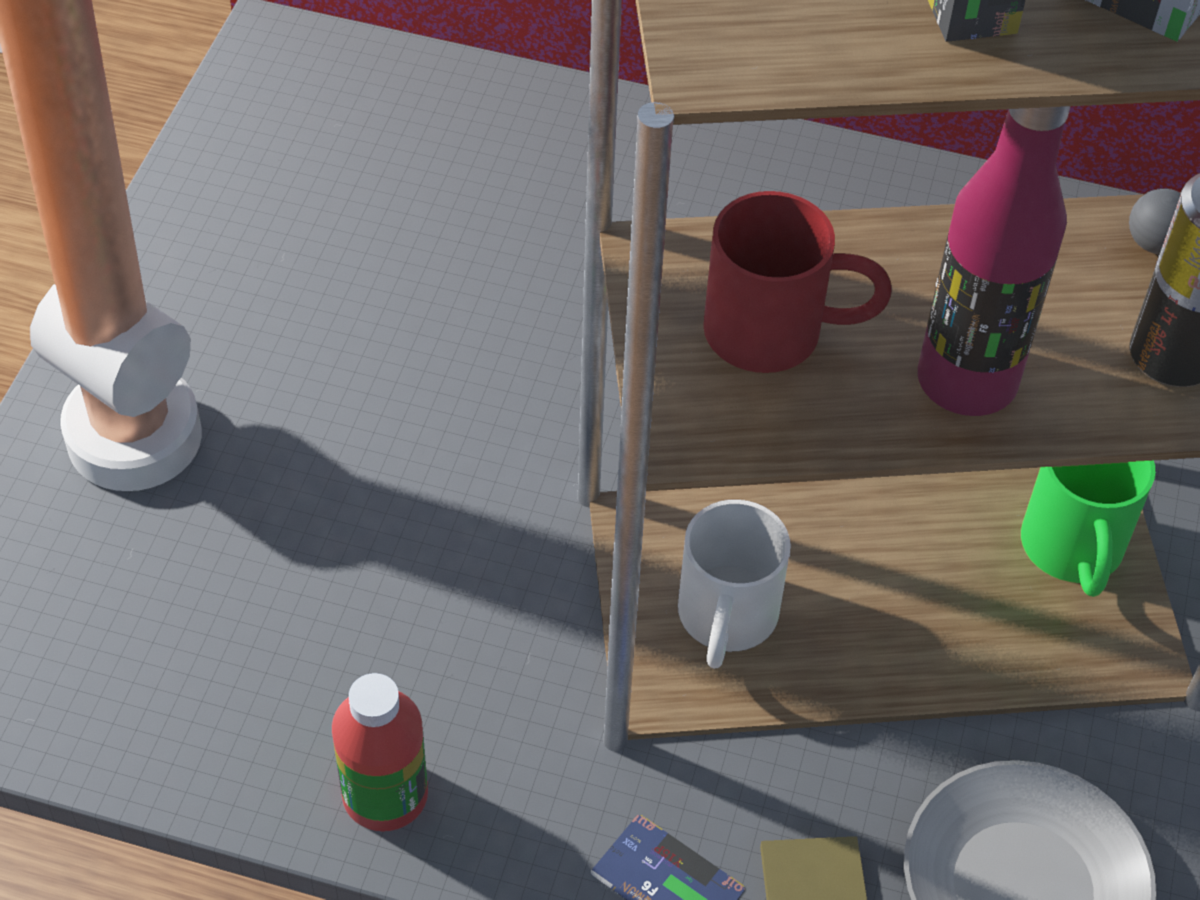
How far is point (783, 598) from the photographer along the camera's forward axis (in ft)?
4.868

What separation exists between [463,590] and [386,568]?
0.190 ft

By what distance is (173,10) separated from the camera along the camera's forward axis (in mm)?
3019

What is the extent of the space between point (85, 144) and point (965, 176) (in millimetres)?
766

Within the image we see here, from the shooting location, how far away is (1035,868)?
1368 millimetres

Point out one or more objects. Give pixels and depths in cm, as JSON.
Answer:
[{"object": "mug", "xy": [732, 557], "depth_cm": 148.5}, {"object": "ball", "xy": [1153, 218], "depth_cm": 127.4}]

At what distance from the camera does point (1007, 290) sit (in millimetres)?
1134

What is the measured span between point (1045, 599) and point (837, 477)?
0.352 m

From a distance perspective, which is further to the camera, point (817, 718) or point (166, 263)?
point (166, 263)

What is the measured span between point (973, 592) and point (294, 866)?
1.661ft

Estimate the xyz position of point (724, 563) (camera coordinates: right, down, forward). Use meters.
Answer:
(0.088, 0.080, 1.491)

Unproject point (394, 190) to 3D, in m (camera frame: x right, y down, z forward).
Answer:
(-0.167, -0.211, 1.719)

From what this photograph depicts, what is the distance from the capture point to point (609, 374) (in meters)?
1.610

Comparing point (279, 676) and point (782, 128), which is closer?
point (279, 676)

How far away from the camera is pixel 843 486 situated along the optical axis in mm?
1543

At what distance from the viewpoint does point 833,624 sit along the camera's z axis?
1.472 metres

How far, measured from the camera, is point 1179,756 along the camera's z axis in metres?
1.424

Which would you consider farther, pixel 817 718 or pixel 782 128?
pixel 782 128
